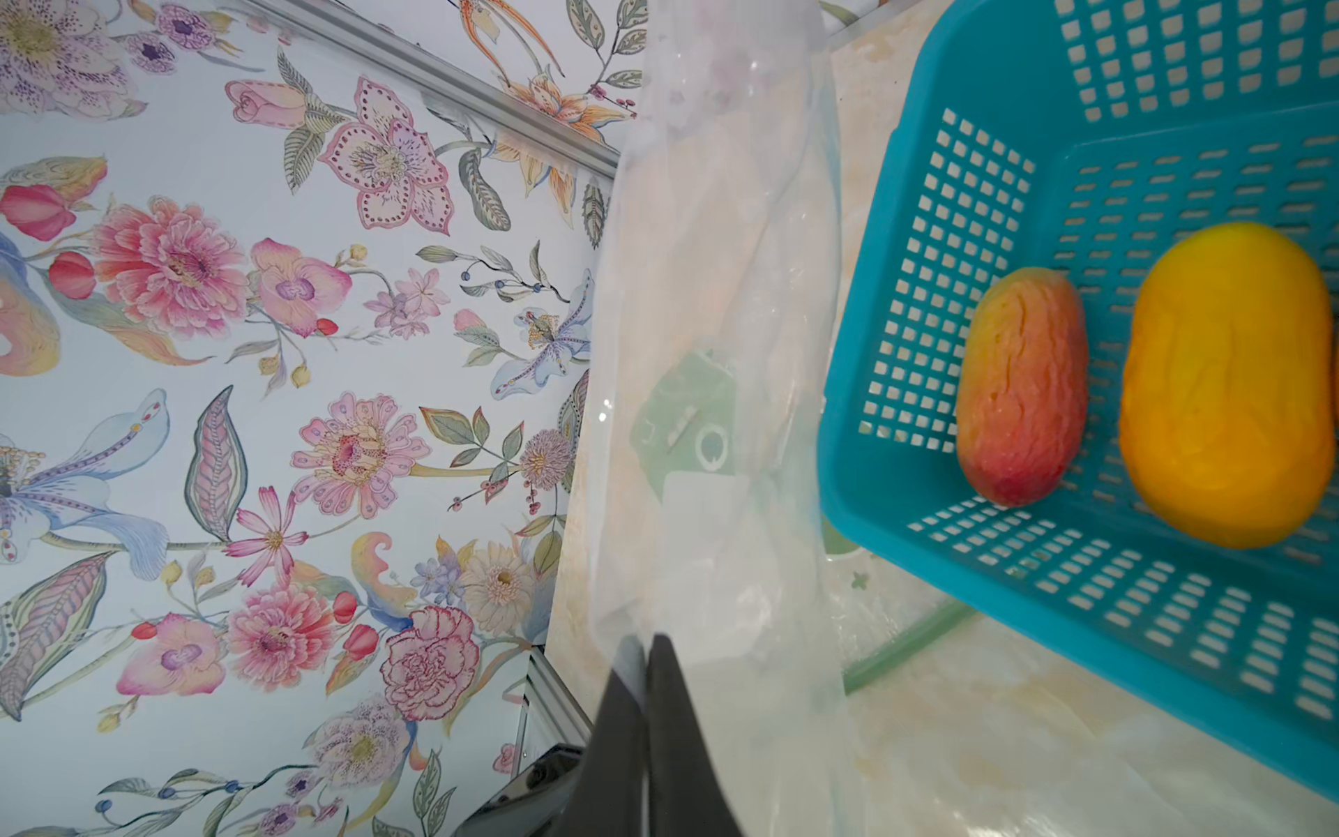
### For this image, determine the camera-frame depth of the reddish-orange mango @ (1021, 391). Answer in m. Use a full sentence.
From the lens, the reddish-orange mango @ (1021, 391) is about 0.226 m away.

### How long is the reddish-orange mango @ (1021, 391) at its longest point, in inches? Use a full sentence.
In real life, the reddish-orange mango @ (1021, 391) is about 4.5 in long.

